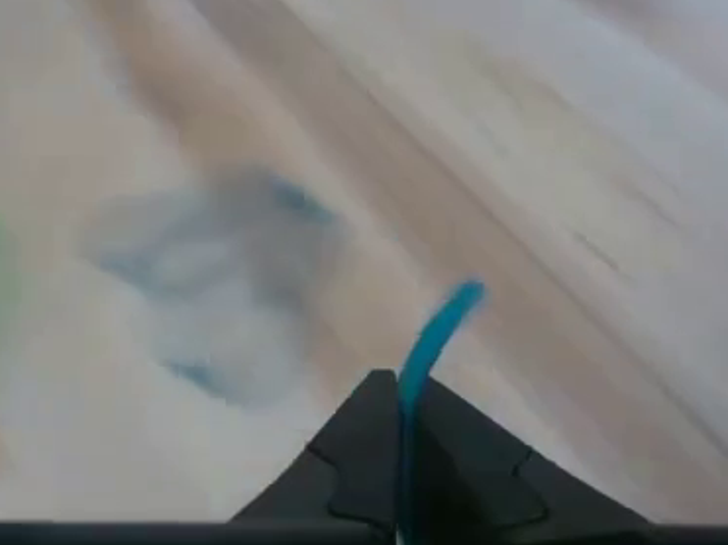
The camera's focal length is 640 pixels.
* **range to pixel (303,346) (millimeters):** 183
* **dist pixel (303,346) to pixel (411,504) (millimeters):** 97
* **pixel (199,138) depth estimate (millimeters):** 235
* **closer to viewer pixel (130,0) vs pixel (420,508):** pixel (420,508)
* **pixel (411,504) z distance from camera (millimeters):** 90
